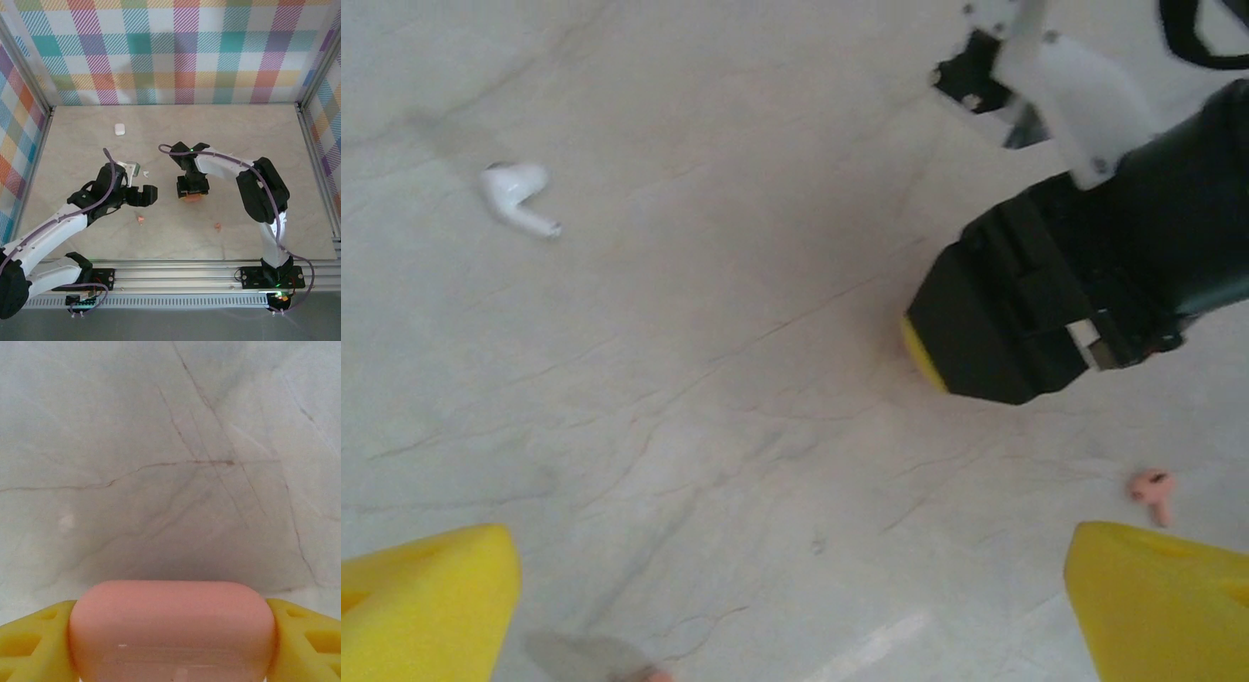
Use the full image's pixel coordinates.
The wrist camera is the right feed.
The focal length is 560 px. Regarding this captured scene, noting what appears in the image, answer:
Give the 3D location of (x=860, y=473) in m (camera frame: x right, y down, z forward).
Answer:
(0.032, 0.057, 0.242)

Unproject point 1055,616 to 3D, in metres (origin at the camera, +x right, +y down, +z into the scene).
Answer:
(0.127, 0.130, 0.261)

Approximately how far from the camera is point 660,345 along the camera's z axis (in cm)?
22.2

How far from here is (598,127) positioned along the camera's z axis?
0.775 feet

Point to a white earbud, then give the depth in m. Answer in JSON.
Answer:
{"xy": [518, 197], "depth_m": 0.208}

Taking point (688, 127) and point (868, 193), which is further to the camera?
point (868, 193)

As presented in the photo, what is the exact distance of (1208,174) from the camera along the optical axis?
0.146m

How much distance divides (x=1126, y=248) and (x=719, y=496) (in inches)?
6.44

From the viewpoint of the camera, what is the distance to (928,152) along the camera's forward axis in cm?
30.8

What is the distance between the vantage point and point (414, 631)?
69 mm

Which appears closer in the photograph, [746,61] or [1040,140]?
[1040,140]

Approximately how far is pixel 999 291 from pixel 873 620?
0.461 feet

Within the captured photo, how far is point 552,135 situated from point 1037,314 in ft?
0.651

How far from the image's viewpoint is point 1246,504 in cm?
33.5

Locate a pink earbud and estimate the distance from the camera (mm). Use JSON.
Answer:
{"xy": [1151, 491], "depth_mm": 304}

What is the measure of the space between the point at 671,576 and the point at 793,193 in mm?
174

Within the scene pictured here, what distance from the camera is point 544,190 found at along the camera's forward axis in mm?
220

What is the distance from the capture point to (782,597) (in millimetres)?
215

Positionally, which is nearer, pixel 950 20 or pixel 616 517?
pixel 616 517
